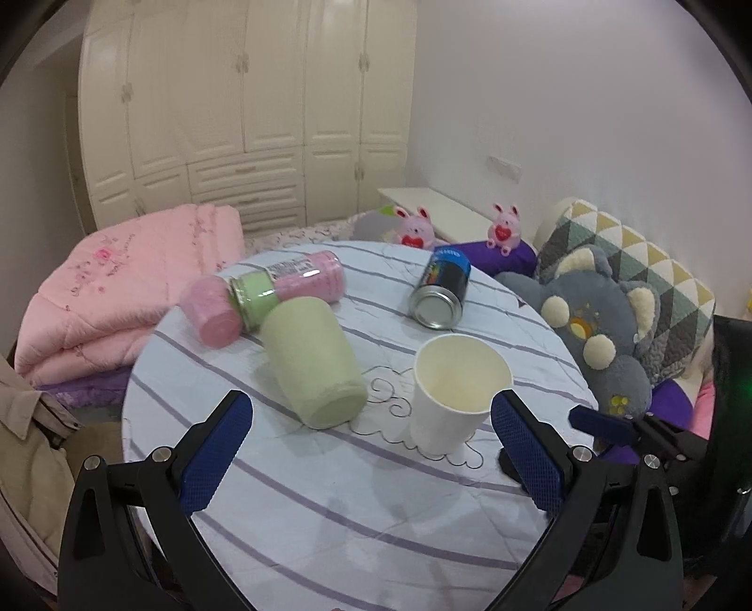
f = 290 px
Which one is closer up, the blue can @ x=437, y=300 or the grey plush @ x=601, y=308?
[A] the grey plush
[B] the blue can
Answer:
B
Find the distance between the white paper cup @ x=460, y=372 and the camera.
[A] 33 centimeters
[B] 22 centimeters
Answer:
B
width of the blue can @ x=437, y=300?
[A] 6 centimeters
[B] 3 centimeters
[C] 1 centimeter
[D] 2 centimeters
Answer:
A
